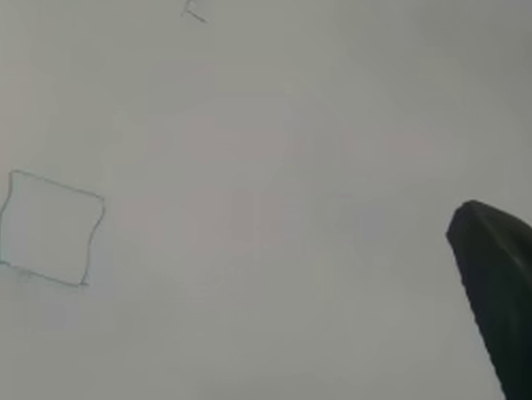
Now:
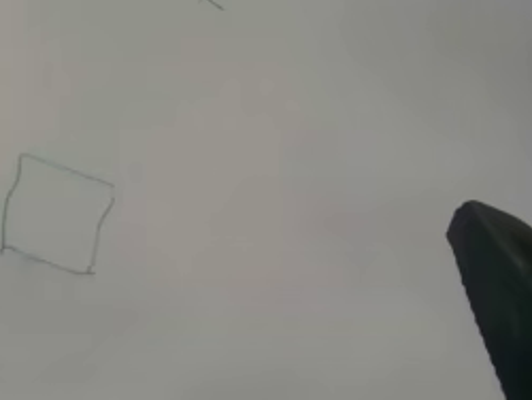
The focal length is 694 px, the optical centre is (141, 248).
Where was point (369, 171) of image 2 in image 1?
[355, 174]
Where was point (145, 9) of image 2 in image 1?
[129, 24]
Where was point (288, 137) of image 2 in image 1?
[274, 144]
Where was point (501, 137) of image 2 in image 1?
[485, 136]
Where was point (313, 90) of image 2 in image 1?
[297, 97]
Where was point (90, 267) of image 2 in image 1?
[83, 278]
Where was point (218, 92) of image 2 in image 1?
[203, 102]
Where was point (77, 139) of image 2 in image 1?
[66, 154]
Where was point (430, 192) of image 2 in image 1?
[417, 193]
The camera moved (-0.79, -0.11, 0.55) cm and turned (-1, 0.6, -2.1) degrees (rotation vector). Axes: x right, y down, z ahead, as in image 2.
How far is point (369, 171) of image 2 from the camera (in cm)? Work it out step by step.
Match in image 1: (355, 174)
Lens distortion: small
Corrected for the turn = (355, 174) rotated by (1, -0.6, 2.1) degrees = (350, 170)
Disparity in x = 350 − 369 = -19 px
Pixels from centre = 350 − 141 = 209 px
Depth = (focal length × move right − pixels from centre × move ahead) / disparity = (694 × (-0.79) − 209 × 0.55) / (-19) = (-548.26 − 114.95) / (-19) = -663.21 / (-19) = 34.9 cm
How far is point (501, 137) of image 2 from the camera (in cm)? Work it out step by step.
Match in image 1: (485, 136)
Lens distortion: small
Corrected for the turn = (485, 136) rotated by (1, -0.6, 2.1) degrees = (481, 137)
Disparity in x = 481 − 501 = -20 px
Pixels from centre = 481 − 141 = 340 px
Depth = (focal length × move right − pixels from centre × move ahead) / disparity = (694 × (-0.79) − 340 × 0.55) / (-20) = (-548.26 − 187) / (-20) = -735.26 / (-20) = 36.8 cm
